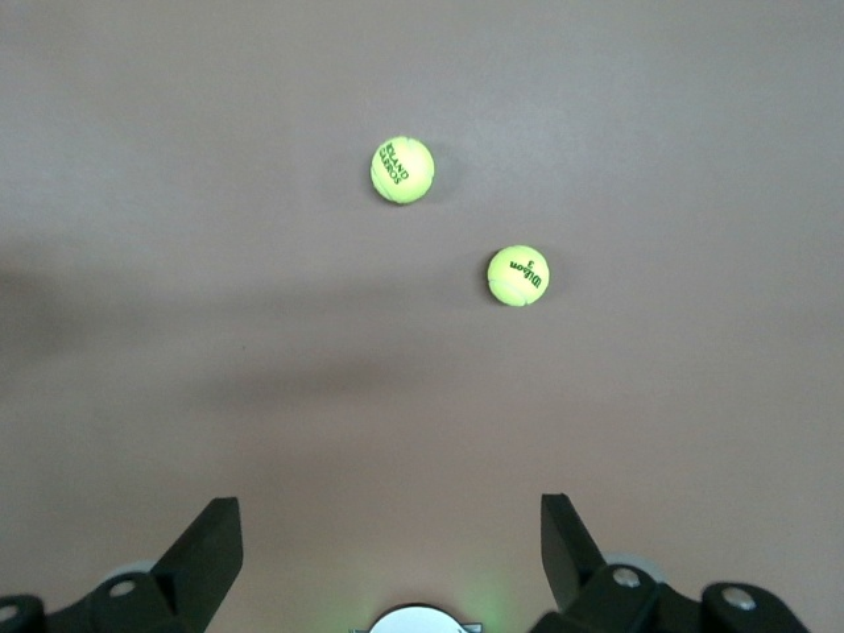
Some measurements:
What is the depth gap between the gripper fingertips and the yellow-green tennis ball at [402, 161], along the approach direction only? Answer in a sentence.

Only counting the approach direction, the yellow-green tennis ball at [402, 161] is forward of the fingertip plane by 38.3 cm.

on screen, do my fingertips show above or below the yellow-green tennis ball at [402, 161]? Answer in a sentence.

The fingertips appear below the yellow-green tennis ball at [402, 161] in the picture.

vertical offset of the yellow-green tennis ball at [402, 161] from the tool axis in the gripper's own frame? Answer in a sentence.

To line the gripper up with the yellow-green tennis ball at [402, 161] in its own frame, it must move 17.8 cm up.

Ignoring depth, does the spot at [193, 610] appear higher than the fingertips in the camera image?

No.

